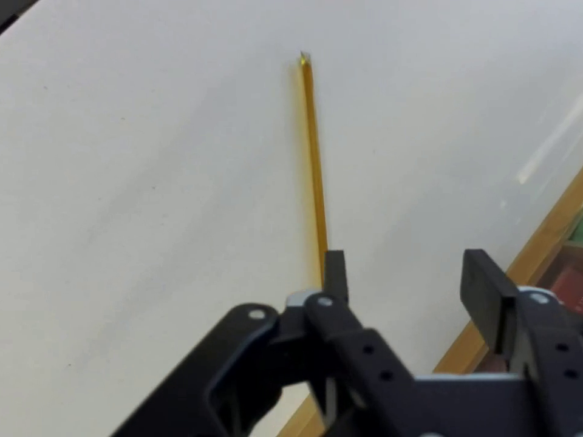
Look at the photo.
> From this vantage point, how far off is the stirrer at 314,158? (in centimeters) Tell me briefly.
The stirrer at 314,158 is at a depth of 26 cm.
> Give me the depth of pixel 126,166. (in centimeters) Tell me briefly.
The camera is separated from pixel 126,166 by 23 cm.
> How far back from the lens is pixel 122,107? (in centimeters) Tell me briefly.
Relative to the camera, pixel 122,107 sits at a depth of 23 cm.
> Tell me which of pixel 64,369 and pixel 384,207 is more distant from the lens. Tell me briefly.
Comparing how far pixel 64,369 and pixel 384,207 are from the camera, the farther is pixel 384,207.
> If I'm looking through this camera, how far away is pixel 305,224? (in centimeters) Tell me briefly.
Seen from the camera, pixel 305,224 lies at a depth of 27 cm.
